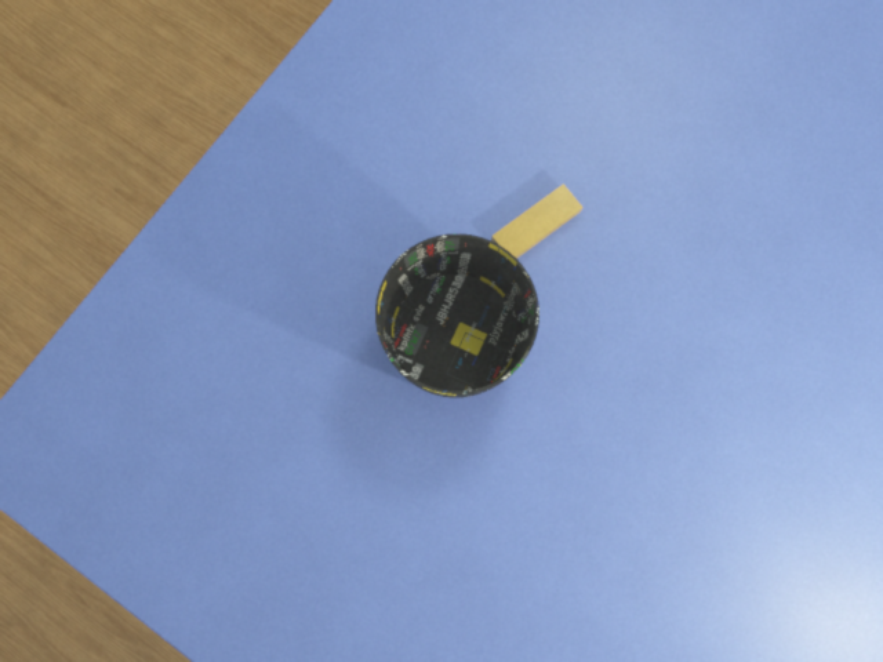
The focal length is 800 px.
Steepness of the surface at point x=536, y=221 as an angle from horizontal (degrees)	0
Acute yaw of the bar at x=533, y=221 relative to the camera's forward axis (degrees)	51
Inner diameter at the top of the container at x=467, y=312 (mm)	134
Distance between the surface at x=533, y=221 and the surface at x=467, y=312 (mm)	110
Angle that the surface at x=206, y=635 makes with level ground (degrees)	0
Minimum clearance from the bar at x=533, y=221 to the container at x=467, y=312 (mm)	26
